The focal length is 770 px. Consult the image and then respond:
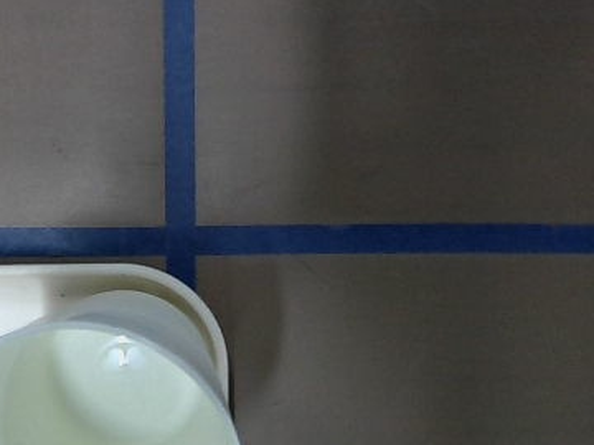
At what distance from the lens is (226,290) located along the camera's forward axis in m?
0.257

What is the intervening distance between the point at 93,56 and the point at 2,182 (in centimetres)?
5.1

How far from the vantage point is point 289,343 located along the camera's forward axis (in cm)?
26.1

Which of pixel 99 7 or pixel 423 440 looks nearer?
pixel 99 7

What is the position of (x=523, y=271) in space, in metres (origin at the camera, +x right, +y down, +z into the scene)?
(0.076, 0.017, 0.264)

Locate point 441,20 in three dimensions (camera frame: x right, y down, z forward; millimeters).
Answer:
(45, -64, 251)

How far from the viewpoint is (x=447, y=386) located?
267 millimetres

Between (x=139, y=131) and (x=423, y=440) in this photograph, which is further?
(x=423, y=440)

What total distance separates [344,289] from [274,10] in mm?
94

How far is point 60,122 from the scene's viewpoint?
0.801 ft

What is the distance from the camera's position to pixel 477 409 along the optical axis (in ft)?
0.884

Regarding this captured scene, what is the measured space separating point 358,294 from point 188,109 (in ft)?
0.275

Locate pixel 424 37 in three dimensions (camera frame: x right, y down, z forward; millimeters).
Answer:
(40, -59, 251)

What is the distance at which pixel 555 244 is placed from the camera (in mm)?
264

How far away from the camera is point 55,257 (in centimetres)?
25.0

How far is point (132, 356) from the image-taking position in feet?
0.839

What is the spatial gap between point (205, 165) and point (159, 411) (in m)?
0.086

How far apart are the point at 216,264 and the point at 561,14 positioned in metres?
0.137

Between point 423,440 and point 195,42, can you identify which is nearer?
point 195,42

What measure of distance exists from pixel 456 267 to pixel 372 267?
2.8cm

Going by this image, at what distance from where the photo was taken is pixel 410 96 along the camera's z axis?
25.3 centimetres
